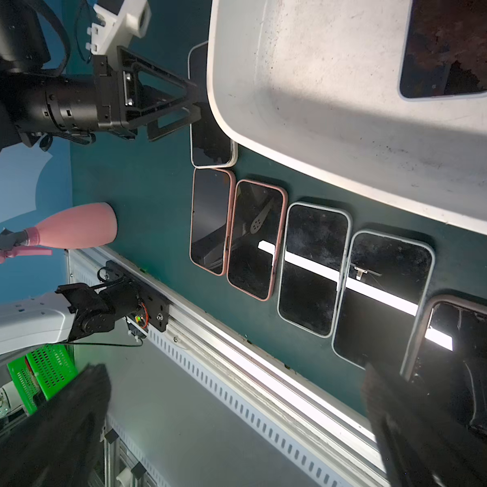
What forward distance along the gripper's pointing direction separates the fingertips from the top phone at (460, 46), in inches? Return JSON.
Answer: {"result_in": 7.6}
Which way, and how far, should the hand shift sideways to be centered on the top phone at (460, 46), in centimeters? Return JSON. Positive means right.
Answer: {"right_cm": 18.1}
